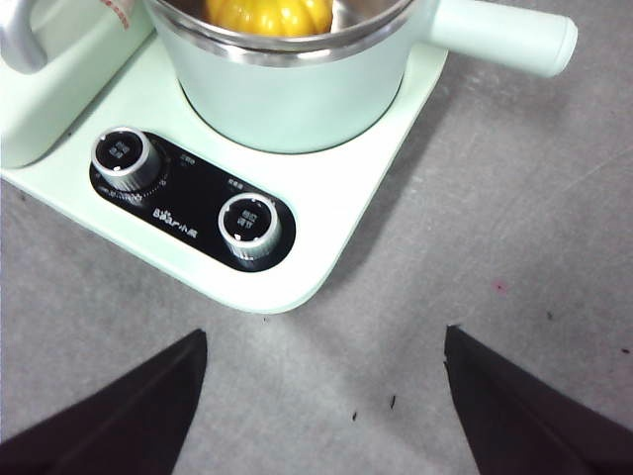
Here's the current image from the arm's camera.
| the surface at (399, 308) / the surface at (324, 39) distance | 18.3cm |
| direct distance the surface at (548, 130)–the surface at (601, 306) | 14.3cm |
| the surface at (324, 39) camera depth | 19.6cm |
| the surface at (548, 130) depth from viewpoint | 35.9cm |
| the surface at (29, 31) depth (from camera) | 23.9cm |
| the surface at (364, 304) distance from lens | 30.8cm |
